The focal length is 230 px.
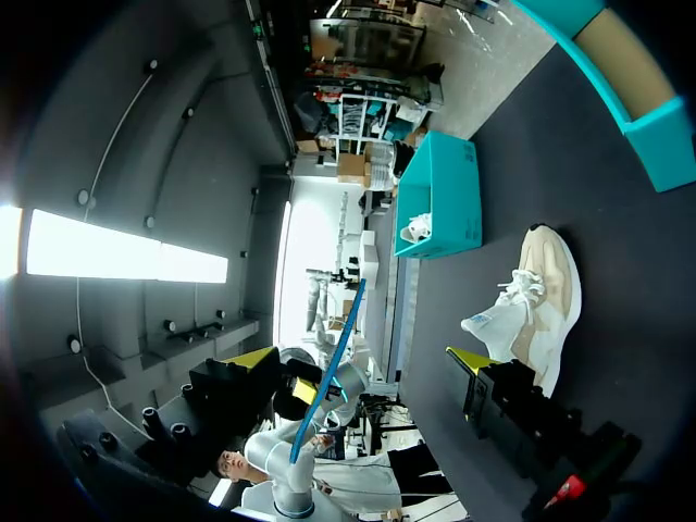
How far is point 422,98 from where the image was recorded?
2.383 m

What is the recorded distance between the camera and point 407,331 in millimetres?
1042

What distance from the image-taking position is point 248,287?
468.2 centimetres

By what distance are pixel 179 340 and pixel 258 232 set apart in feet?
10.037

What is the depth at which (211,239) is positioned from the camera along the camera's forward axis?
324.1 centimetres

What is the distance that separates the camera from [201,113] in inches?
82.89

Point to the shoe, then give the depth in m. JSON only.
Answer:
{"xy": [541, 306], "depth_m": 0.227}

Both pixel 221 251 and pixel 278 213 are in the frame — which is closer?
pixel 221 251

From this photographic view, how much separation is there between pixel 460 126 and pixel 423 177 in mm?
1915

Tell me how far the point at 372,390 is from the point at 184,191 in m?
3.532

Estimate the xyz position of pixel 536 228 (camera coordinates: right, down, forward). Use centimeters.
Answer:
(25.1, -5.6, 25.7)

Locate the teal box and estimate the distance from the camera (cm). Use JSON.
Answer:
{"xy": [437, 196], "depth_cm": 48.5}

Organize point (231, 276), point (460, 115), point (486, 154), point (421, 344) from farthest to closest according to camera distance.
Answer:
1. point (231, 276)
2. point (460, 115)
3. point (421, 344)
4. point (486, 154)

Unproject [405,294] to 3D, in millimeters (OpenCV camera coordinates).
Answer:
(236, 148, 1265)

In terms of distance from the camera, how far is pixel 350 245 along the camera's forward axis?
4367 mm

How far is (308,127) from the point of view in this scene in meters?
3.166

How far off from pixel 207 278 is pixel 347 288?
286.2 cm

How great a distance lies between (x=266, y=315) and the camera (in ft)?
15.412

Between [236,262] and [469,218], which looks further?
[236,262]
